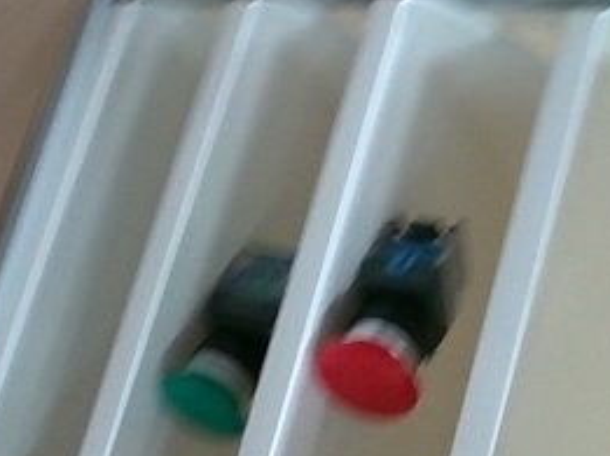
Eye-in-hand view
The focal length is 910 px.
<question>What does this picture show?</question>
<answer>A slightly blurry view of a pale tray with long compartments, with a green-capped push button in one and a red-capped push button in the next.</answer>
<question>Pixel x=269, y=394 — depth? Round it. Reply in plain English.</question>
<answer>The z-distance from the camera to pixel x=269, y=394 is 30 centimeters.</answer>
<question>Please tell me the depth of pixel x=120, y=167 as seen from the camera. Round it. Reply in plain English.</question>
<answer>In camera coordinates, pixel x=120, y=167 has a depth of 41 centimeters.</answer>
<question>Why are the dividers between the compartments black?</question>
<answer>The dividers aren't black; they are white or light grey.</answer>
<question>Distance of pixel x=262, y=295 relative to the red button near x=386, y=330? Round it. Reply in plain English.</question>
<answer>From the red button near x=386, y=330 to pixel x=262, y=295 it is 7 centimeters.</answer>
